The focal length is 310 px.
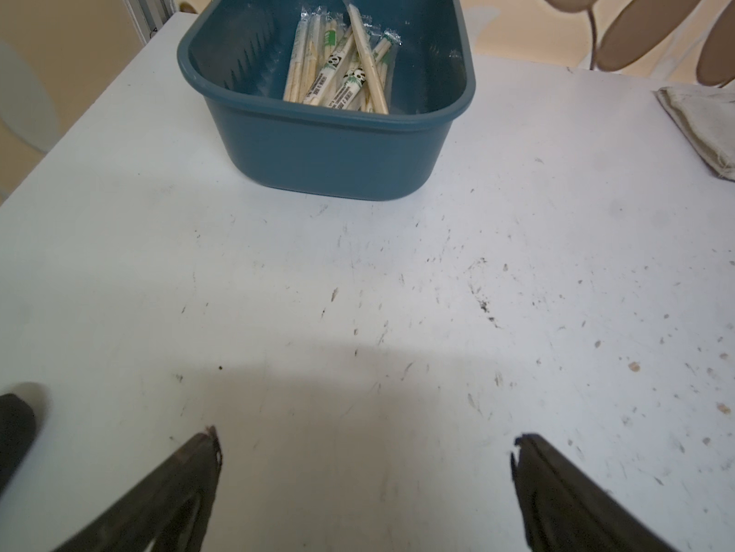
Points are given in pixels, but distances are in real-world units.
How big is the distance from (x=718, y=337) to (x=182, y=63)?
13.20 inches

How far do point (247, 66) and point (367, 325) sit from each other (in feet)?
0.717

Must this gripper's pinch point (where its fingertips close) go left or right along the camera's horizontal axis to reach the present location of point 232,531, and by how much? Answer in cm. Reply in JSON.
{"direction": "left", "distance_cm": 5.3}

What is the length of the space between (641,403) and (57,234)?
331 millimetres

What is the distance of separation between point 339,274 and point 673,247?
0.235 m

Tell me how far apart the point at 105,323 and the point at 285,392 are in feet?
0.319

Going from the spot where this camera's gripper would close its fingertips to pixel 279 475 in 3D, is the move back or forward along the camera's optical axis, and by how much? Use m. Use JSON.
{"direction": "forward", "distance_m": 0.034}

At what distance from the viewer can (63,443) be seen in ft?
0.421

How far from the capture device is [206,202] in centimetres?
20.0

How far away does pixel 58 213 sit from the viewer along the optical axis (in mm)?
184

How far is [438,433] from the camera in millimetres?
143

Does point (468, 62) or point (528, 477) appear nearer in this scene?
point (528, 477)

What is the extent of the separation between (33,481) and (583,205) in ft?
1.104

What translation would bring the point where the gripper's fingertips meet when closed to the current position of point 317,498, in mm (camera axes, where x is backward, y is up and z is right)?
(-31, -36, -21)

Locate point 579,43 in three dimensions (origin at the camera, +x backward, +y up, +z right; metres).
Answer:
(-0.352, 0.251, 0.244)

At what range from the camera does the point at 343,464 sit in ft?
0.439

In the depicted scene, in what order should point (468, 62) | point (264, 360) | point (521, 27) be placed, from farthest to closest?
1. point (521, 27)
2. point (468, 62)
3. point (264, 360)

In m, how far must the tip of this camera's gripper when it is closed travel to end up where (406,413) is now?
0.055

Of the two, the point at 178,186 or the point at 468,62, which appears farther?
the point at 178,186

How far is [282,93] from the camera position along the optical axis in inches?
10.69

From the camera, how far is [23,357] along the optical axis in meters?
0.143

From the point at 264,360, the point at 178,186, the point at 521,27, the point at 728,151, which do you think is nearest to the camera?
the point at 264,360

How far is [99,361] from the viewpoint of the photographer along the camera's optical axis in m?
0.145

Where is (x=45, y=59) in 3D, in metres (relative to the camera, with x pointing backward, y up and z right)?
(-0.256, 0.169, -0.269)

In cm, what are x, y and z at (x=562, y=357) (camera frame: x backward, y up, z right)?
(-16.8, -4.1, 10.6)

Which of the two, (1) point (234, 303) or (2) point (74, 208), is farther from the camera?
(2) point (74, 208)

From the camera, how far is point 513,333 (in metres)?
0.172
